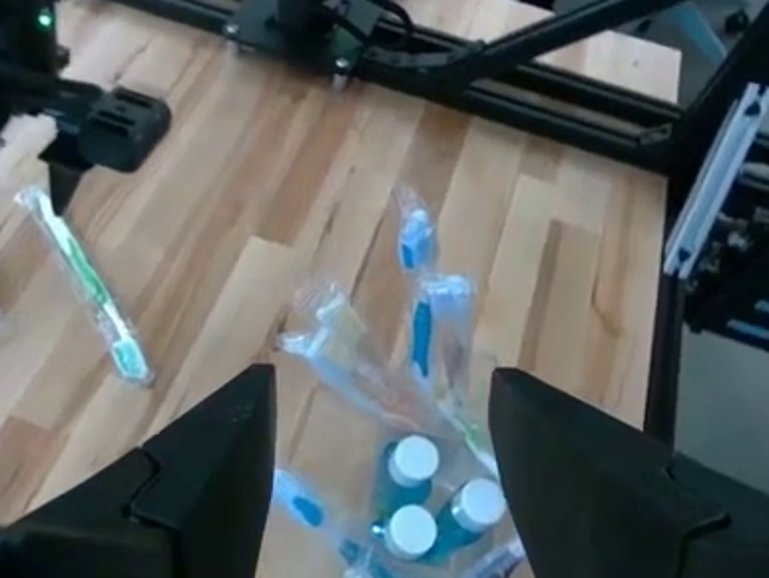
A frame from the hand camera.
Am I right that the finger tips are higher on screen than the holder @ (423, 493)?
yes

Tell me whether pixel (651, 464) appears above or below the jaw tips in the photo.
below

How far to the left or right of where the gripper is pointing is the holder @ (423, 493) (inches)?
1.6 right

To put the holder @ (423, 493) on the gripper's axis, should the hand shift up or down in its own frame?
down

